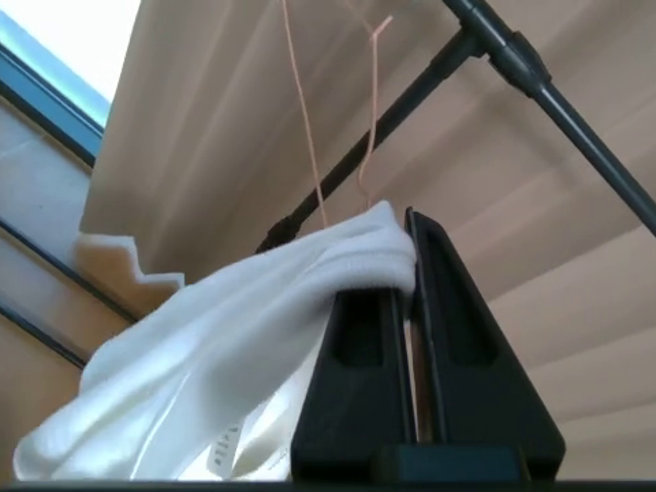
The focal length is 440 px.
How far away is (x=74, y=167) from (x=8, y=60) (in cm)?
36.0

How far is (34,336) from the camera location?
117.0cm

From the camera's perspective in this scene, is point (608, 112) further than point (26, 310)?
No

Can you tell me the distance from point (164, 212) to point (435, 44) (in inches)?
30.44

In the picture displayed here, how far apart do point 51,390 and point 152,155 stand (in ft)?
2.097

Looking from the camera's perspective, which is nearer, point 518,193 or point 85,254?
point 518,193

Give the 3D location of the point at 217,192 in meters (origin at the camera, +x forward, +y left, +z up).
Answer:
(1.018, 0.243, 0.121)

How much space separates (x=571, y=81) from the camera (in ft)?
1.772

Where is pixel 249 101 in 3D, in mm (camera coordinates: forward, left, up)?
(789, 135, 252)

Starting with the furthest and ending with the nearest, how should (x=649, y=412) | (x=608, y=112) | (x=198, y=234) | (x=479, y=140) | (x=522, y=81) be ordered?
(x=198, y=234) > (x=649, y=412) > (x=479, y=140) > (x=608, y=112) > (x=522, y=81)

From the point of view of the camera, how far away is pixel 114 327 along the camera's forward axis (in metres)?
1.274

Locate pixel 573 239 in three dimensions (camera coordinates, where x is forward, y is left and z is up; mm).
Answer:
(657, -381, 9)

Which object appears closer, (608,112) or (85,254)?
(608,112)

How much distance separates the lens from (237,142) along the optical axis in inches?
34.70

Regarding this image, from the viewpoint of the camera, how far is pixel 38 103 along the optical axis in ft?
4.537

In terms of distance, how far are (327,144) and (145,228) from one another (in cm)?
69.0

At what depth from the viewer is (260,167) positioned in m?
0.928

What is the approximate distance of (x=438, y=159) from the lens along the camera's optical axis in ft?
2.288

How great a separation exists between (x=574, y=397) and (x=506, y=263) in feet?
1.242

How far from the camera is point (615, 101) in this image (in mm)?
522

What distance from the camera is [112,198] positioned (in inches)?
46.29

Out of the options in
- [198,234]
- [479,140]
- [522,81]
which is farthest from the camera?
[198,234]

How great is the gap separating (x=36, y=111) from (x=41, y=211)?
31.4 centimetres
